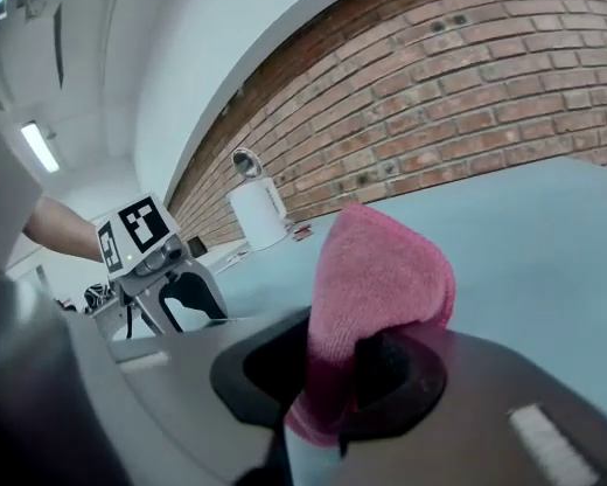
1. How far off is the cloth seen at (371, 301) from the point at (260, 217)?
Estimated: 53.0 centimeters.
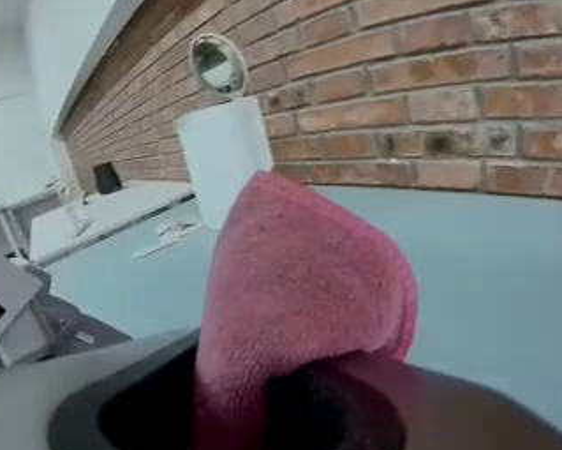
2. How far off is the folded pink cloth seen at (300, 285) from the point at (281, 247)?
Estimated: 1.6 centimeters.
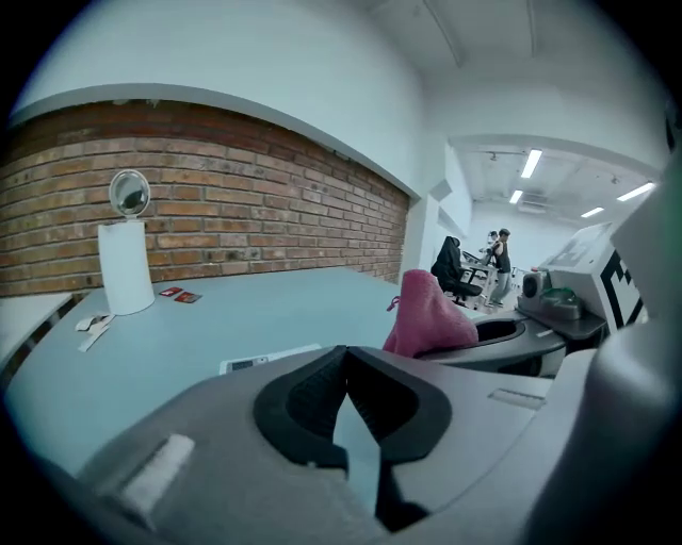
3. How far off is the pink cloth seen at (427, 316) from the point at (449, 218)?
Estimated: 276.6 centimeters.
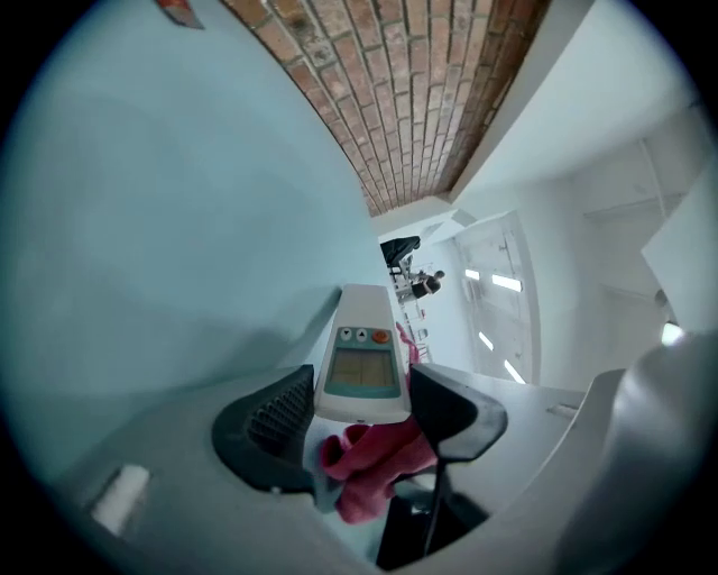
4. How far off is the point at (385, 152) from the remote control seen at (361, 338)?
Estimated: 82.0 centimeters.
